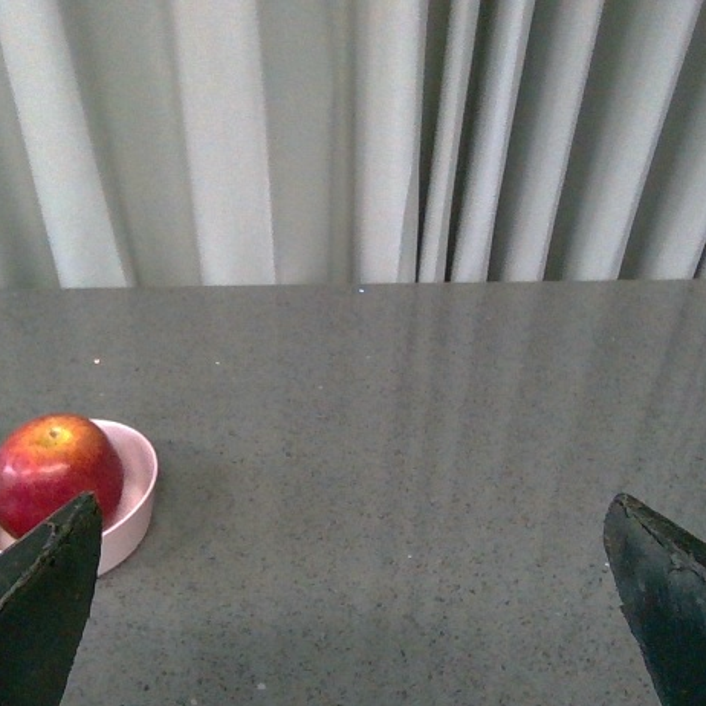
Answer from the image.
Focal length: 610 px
1. Quick one: in the hand's frame, is the bowl seen at (x=127, y=526) up or down from the tool line, and how far? Give it in millimetres. Reply in plain English.
The bowl seen at (x=127, y=526) is 195 mm down.
2. Robot, how far are your fingertips from the apple seen at (x=60, y=457)? Give it in millimetres. Reply in plain English.
The fingertips are 298 mm from the apple seen at (x=60, y=457).
3. How far from the camera would you say the bowl seen at (x=127, y=526) is? Give it in millimetres. Reply in plain English.
I'd say 369 mm.
4. How far sideways must you move the gripper to be aligned with the bowl seen at (x=127, y=526)? Give it in millimetres. Reply in plain English.
Something like 115 mm left.
